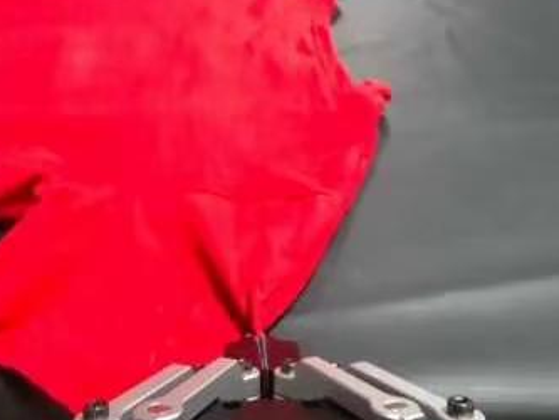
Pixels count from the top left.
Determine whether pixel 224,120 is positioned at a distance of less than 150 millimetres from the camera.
no
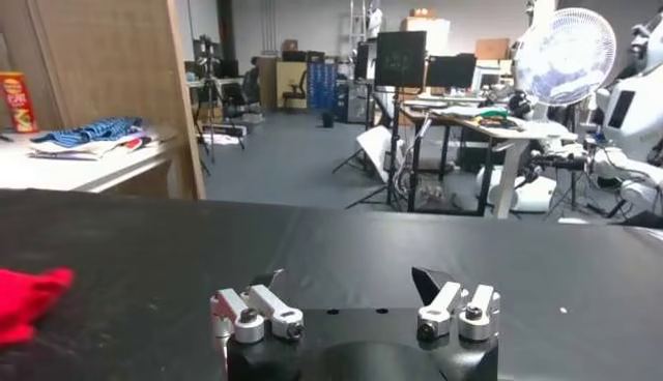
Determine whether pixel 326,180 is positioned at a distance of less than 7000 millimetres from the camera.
yes
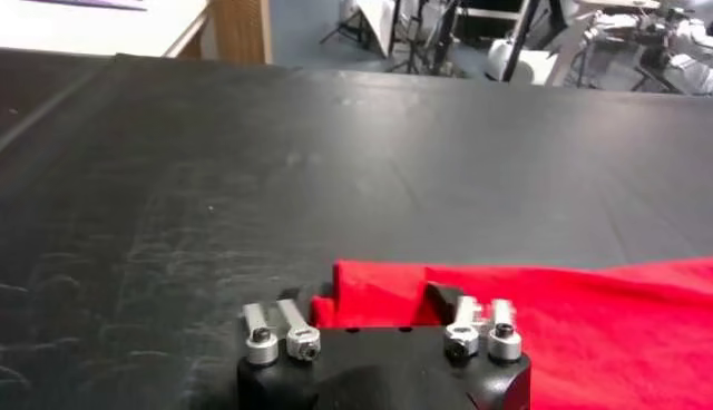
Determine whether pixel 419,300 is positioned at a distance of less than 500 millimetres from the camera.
yes
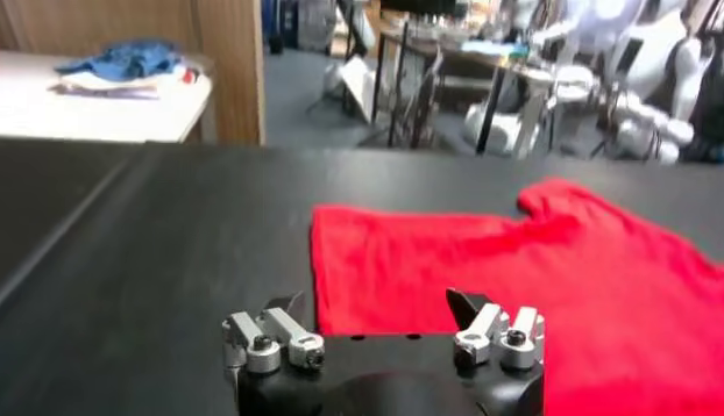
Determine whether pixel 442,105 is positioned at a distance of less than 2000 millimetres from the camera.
no
